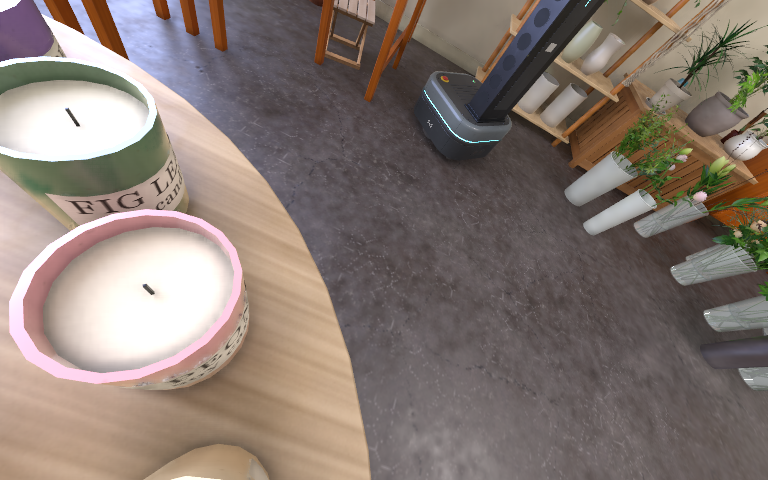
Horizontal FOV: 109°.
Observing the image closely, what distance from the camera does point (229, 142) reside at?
0.244m

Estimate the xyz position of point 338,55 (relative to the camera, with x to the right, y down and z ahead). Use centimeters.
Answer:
(-27.0, -109.7, 163.3)

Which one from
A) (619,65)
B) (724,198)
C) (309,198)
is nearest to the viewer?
(309,198)

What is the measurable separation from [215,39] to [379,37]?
114.1 cm

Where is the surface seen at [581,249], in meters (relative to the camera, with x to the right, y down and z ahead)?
(1.168, 0.056, 1.625)

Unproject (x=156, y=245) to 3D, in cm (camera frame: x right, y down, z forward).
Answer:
(-10.1, 0.2, 12.2)

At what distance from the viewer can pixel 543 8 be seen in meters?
1.041

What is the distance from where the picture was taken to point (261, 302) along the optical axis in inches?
7.54

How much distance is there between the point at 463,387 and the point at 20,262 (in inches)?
42.21

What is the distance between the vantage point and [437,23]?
2055 mm

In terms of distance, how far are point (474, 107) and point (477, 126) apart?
0.344 ft

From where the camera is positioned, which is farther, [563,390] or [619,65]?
[619,65]

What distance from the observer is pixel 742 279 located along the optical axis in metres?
2.243

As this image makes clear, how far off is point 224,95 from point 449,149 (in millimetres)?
1096

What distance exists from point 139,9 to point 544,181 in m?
2.374

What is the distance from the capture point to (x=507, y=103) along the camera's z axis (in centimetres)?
136.3

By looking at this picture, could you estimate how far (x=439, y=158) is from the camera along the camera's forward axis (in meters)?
1.547

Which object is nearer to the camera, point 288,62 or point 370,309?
point 370,309

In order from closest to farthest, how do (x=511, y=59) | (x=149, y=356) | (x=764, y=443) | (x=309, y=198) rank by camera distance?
(x=149, y=356), (x=309, y=198), (x=511, y=59), (x=764, y=443)

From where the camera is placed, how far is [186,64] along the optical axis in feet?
3.968

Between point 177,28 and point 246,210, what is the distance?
5.531ft

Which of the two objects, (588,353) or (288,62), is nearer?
(588,353)

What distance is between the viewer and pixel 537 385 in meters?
1.078
